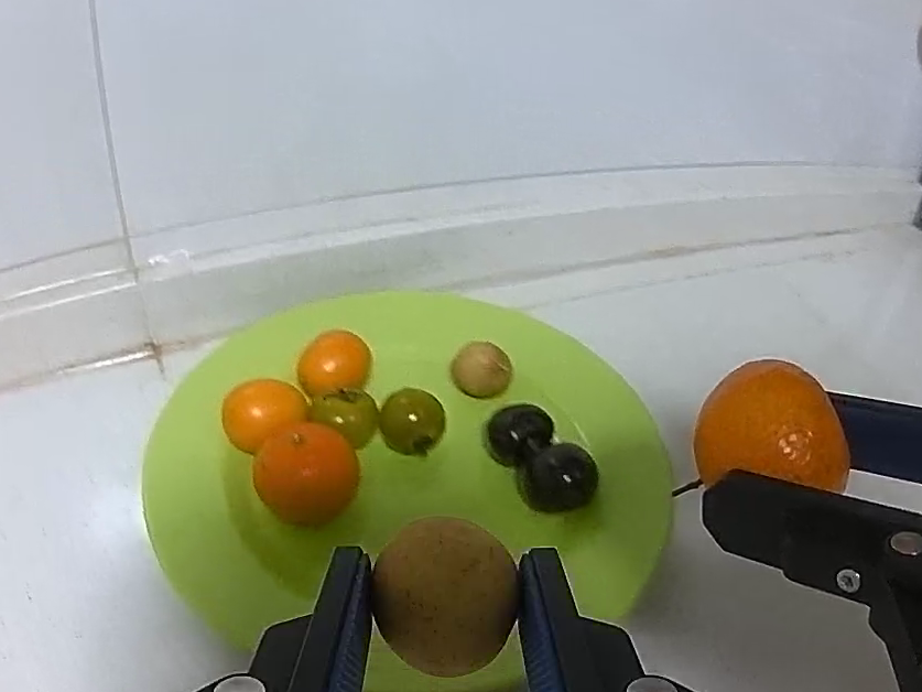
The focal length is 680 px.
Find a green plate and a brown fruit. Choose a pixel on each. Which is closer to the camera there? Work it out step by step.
Green plate: at (246, 570), depth ~ 23.1 cm
Brown fruit: at (442, 580), depth ~ 10.9 cm
Depths: 10.9 < 23.1
Closer: brown fruit
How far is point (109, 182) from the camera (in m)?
0.287
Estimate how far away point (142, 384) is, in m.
0.322
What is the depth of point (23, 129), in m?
0.249
